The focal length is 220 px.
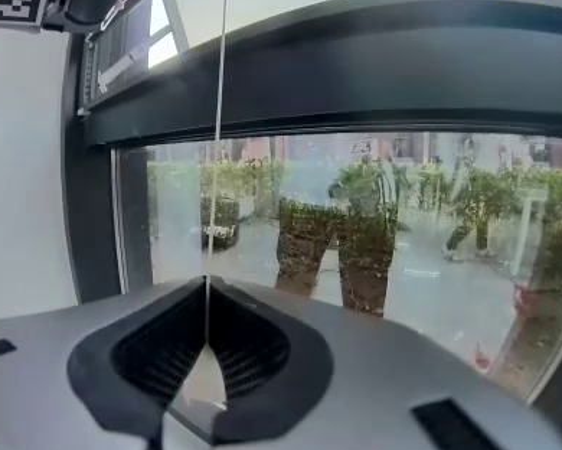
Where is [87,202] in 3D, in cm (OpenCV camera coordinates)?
(-43.0, -2.8, 36.6)

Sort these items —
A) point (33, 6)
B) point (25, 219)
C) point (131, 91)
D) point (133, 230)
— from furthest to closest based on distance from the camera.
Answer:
point (133, 230) > point (25, 219) > point (131, 91) > point (33, 6)

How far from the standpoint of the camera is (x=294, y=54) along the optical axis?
0.500 feet

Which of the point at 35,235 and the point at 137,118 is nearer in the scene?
the point at 137,118

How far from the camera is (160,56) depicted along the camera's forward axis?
0.423 meters

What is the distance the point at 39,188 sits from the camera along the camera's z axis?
10.84 inches

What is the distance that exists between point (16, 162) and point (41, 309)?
1.205 ft

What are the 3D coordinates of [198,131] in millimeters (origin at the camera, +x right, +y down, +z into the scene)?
(-97, -112, 234)

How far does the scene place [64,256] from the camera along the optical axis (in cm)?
35.8

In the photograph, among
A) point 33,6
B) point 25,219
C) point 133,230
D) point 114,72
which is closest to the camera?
point 33,6

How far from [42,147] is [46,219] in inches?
6.57

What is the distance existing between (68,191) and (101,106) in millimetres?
218

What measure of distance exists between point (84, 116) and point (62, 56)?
0.174 meters

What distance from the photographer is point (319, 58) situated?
0.149 metres

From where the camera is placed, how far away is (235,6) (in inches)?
14.87

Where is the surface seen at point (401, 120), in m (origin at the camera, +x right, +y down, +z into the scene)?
(0.105, -0.080, 0.169)

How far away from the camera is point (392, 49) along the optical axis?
0.435 ft

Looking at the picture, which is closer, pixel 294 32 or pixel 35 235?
pixel 294 32

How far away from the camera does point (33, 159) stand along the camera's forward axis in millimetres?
248

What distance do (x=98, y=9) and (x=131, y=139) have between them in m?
0.217

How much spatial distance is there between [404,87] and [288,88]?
9.3 cm

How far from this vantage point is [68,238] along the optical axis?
35.2cm
